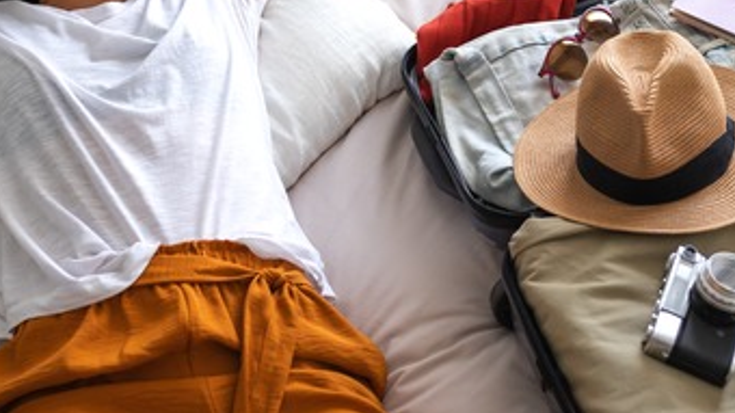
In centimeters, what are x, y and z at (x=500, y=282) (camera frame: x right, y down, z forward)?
(15, 9, 143)

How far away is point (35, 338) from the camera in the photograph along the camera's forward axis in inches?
54.3

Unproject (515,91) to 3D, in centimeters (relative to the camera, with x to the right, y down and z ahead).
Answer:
(19, -14, 158)

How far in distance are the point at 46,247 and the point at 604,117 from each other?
63cm

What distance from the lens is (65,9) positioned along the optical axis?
165 cm

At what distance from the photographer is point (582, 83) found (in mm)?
1370

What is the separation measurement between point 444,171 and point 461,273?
14 centimetres

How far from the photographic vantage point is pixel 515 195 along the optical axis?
4.85 feet

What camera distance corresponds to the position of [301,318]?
139cm

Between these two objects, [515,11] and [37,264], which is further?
[515,11]

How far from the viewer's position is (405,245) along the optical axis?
1.55m

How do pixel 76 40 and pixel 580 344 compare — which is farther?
pixel 76 40

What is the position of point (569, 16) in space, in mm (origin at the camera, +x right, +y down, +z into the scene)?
(275, -259, 1705)

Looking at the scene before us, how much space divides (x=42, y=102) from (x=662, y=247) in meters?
0.73

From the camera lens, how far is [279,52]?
170 centimetres

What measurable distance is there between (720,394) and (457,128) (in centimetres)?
52

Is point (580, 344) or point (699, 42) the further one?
point (699, 42)

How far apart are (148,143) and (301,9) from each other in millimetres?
342

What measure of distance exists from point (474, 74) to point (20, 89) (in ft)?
1.79

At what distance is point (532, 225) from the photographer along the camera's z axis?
4.53 feet

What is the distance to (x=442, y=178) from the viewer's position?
158 centimetres
